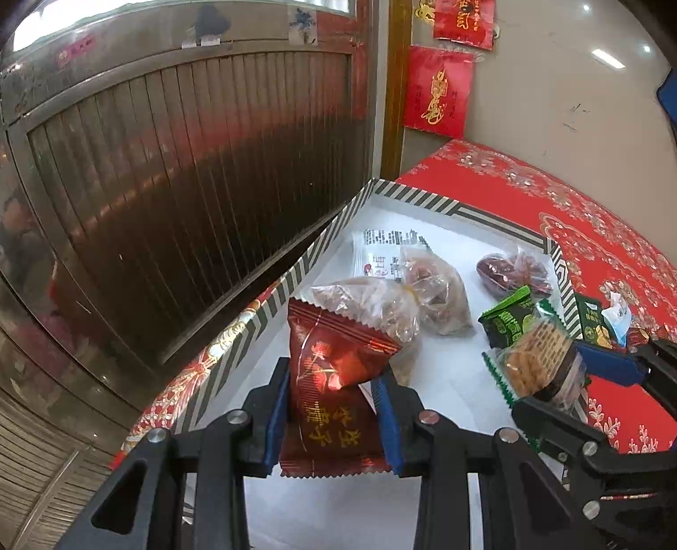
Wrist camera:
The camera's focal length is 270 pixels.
What is the distance between the camera and point (277, 523)? Report lengths in centimetres. No need to be exact.
Answer: Its depth is about 10 centimetres.
The dark red snack packet located at (331, 380) to point (314, 155), how far? Report lengths in centimetres. No need to be exact.
Answer: 53 centimetres
Estimate how far the shallow white tray located at (336, 237) lies from the ribbed metal door located at (180, 166) in the physical scene. Report lengths in centimetres. No need to be exact.
Answer: roughly 24 centimetres
Estimate the distance between the camera and the ribbed metal door located at (180, 166). Report lengths in centimetres. No need to be exact.
Answer: It's 30 centimetres away.
